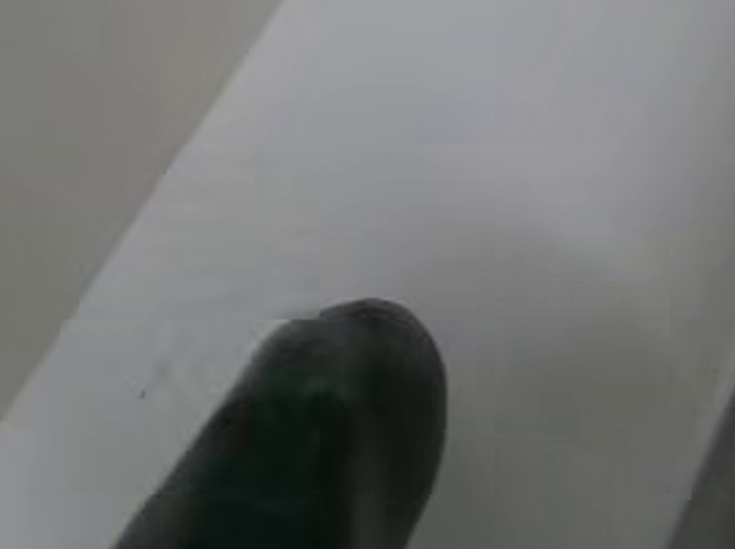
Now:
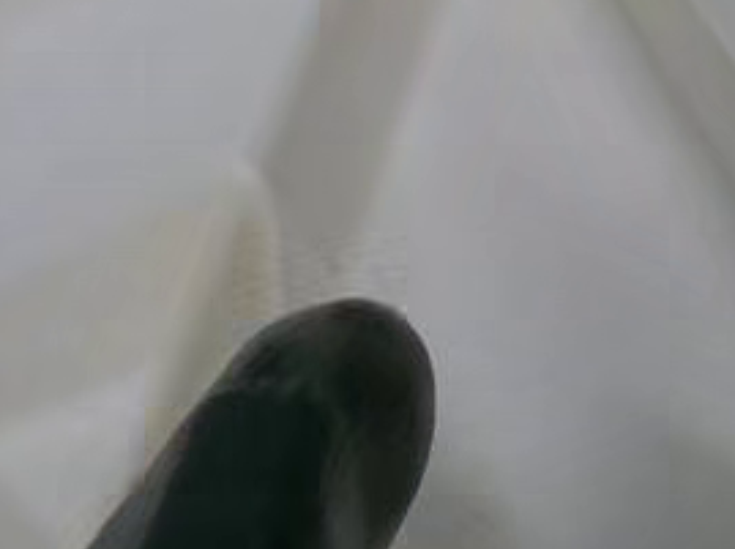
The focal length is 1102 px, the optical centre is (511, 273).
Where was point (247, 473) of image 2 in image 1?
on the gripper
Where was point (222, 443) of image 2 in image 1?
on the gripper
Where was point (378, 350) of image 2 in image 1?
on the gripper
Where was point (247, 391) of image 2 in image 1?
on the gripper
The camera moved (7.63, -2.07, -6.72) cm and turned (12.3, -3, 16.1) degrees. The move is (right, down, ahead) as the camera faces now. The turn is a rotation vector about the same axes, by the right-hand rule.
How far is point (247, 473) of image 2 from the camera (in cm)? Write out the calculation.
Match in image 1: it moves with the camera, so can't triangulate
Depth ≈ 6.6 cm
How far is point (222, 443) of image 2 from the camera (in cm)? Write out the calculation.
Match in image 1: it moves with the camera, so can't triangulate
Depth ≈ 6.8 cm
